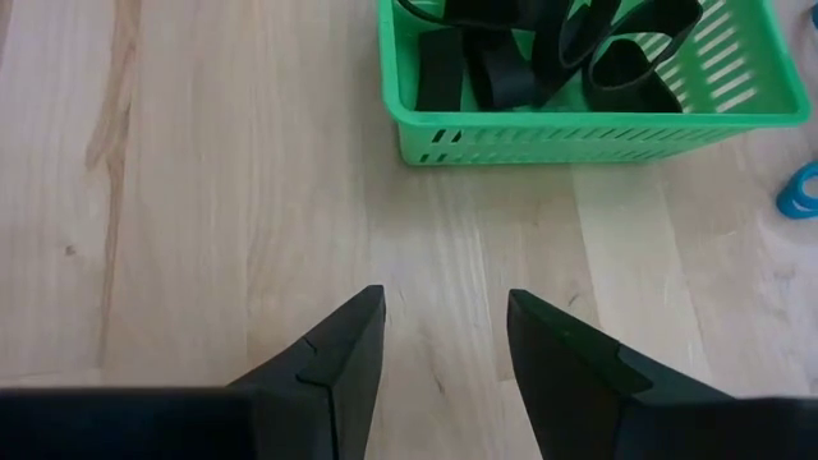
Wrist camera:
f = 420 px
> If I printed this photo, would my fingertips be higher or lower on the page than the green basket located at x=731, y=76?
Lower.
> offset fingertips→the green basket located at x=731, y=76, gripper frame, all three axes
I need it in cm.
11.9 centimeters to the right, 5.7 centimeters up and 8.2 centimeters forward.
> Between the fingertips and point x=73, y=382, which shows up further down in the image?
Point x=73, y=382.
